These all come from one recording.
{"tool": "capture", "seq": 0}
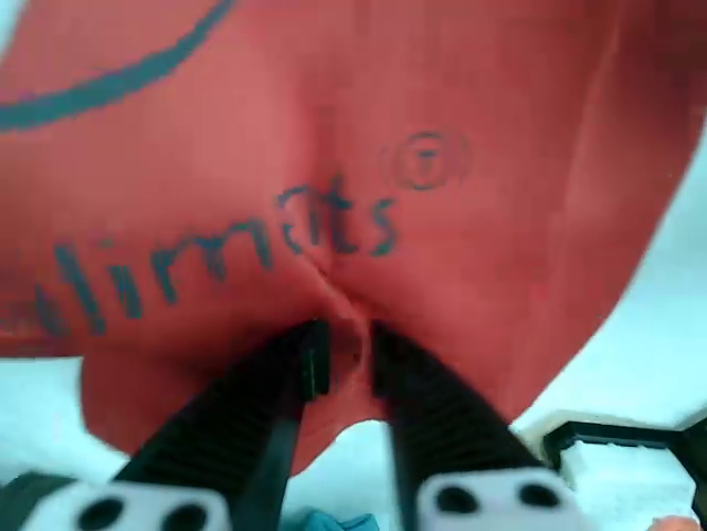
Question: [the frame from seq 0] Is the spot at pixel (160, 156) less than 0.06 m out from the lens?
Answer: Nope

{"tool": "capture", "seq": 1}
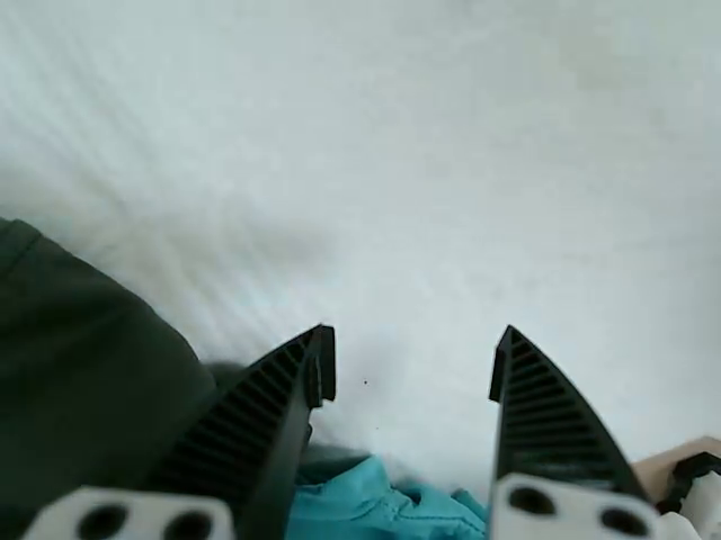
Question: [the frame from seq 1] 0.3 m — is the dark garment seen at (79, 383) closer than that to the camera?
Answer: Yep

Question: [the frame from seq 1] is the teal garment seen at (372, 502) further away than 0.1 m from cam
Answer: Yep

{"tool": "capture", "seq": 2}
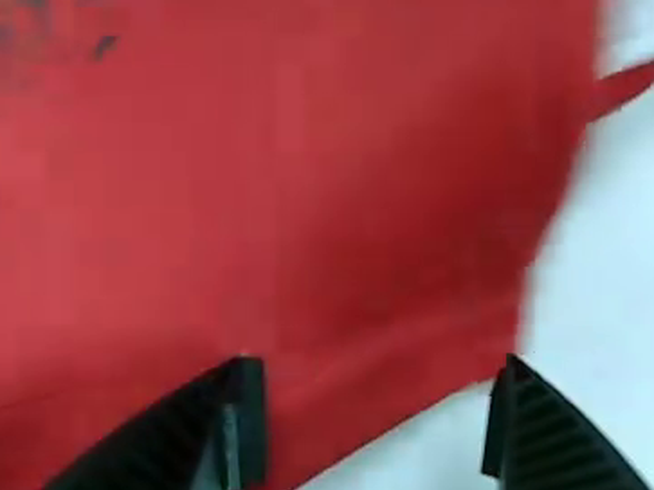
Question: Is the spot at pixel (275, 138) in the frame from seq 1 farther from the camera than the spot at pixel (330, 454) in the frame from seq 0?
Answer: Nope

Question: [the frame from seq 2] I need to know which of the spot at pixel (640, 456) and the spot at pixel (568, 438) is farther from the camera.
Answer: The spot at pixel (640, 456)

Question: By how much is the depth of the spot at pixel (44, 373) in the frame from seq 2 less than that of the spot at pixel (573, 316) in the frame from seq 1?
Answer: 0.030 m

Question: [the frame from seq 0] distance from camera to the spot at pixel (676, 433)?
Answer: ~0.211 m

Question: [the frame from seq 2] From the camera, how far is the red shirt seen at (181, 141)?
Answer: ~0.156 m

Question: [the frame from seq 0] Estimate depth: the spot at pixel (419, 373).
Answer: ~0.111 m

